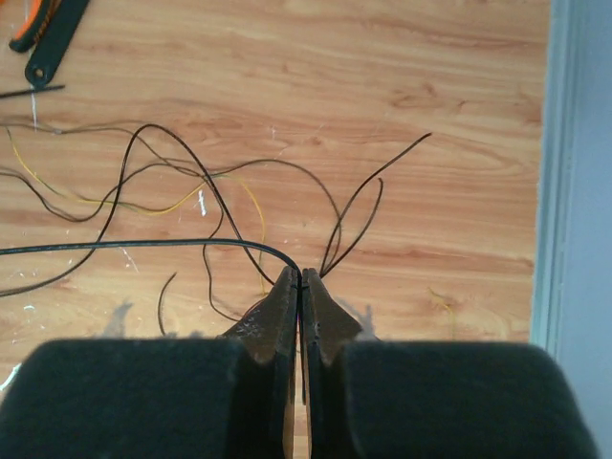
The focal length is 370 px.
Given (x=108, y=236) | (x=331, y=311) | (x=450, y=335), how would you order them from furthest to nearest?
(x=450, y=335)
(x=108, y=236)
(x=331, y=311)

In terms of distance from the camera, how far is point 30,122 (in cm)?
36.0

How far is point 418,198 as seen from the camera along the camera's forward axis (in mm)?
407

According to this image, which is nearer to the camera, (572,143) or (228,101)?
(228,101)

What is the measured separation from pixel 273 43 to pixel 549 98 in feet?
1.066

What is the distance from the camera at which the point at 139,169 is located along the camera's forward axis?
0.372m

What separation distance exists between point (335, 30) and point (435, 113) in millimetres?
142

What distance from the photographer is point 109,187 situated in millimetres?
369

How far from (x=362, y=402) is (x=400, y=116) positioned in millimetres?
411

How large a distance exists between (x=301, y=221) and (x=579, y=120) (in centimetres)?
36.4

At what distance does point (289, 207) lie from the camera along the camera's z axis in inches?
15.37

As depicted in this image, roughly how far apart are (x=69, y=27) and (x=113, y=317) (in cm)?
28.8

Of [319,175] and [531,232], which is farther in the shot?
[531,232]

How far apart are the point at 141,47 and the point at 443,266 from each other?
0.392 meters

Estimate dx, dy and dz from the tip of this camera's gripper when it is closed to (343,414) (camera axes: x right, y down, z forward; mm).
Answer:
(10, -3, -116)

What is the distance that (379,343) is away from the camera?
3.4 cm

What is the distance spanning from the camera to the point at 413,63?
407 mm

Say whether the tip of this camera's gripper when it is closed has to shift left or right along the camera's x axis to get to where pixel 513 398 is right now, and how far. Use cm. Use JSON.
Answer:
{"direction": "right", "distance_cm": 2.4}

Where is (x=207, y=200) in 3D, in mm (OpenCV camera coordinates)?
(-98, -27, 380)

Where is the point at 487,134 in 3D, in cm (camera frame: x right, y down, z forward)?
(20.8, -10.5, 41.7)

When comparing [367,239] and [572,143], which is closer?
[367,239]

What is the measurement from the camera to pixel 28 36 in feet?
1.141

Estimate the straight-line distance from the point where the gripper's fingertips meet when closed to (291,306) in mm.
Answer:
48

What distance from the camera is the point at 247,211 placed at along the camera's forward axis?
15.16 inches

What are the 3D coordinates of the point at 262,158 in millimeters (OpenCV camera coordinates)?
(-42, -72, 387)

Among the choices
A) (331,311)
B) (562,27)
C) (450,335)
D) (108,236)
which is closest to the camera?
(331,311)

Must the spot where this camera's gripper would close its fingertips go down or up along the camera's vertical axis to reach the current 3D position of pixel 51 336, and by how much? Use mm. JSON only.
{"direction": "down", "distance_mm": 87}
